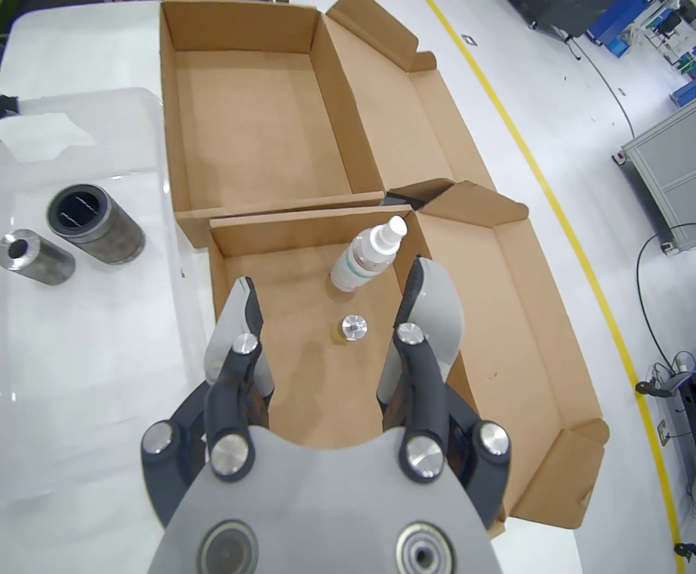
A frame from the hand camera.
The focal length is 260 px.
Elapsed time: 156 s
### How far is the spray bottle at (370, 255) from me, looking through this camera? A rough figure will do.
about 218 mm

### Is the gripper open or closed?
The gripper is open.

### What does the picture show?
A gripper is held above an open cardboard box containing a white-capped bottle and a small metal part, with another empty box and a clear plastic tray with two metal cylinders nearby.

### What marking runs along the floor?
A long yellow line runs along the floor.

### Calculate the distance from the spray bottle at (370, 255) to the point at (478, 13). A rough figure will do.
about 3253 mm

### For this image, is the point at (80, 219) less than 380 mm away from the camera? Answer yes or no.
yes

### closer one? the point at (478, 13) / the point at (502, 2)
the point at (478, 13)

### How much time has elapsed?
156 seconds

